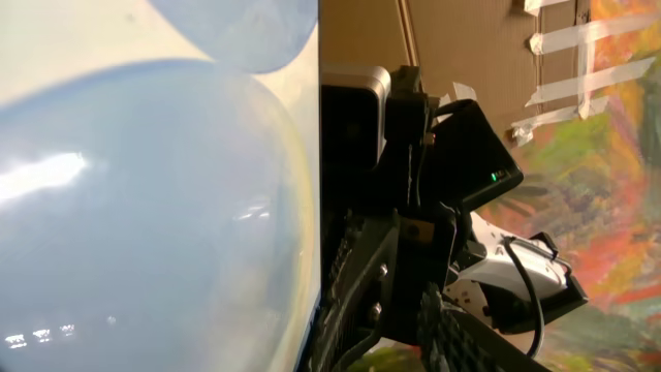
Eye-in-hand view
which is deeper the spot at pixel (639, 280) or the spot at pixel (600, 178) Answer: spot at pixel (639, 280)
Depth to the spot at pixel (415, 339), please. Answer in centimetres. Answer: 16.7
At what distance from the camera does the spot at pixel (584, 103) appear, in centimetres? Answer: 91.8
